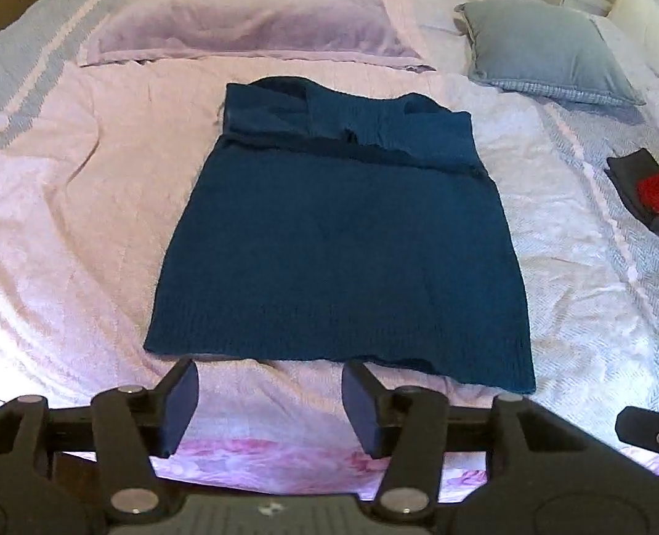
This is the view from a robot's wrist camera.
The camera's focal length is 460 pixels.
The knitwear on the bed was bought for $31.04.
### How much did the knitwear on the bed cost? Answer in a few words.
$31.04

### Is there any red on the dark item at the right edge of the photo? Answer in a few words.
Yes, there is

### From the camera's point of view, which is nearer: the pink bed seen at (20, 210) or the lilac pillow seen at (242, 18)?
The pink bed sits closer.

### Please tell me whether the spot seen at (543, 50) or the dark blue knitted sweater seen at (340, 247) is farther from the camera.
Looks like the spot seen at (543, 50).

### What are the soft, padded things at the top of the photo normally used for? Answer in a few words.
Resting your head on

### Which is closer: pixel (526, 225), pixel (362, 34)?
Looks like pixel (526, 225).

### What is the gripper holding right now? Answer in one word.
Nothing

